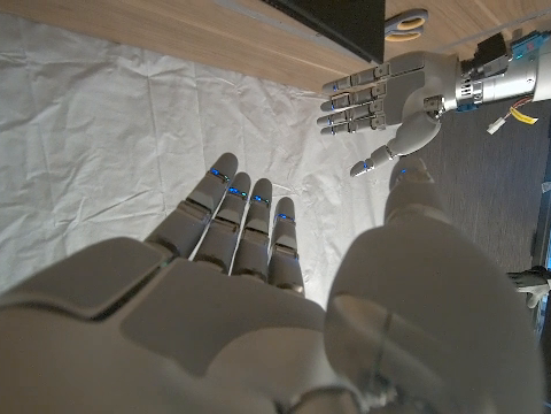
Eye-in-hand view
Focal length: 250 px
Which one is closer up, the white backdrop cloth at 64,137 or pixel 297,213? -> Closer: the white backdrop cloth at 64,137
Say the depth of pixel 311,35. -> Its depth is about 51.8 centimeters.
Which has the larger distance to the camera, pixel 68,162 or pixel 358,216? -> Pixel 358,216 is farther.
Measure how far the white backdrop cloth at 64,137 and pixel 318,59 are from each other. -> Looks like 57.1 centimeters.
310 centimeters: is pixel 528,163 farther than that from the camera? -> No
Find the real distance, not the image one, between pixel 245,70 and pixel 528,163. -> I get 166.6 centimeters.
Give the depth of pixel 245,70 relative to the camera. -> 70.6 centimeters or so.
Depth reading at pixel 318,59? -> I'd say 61.9 centimeters.
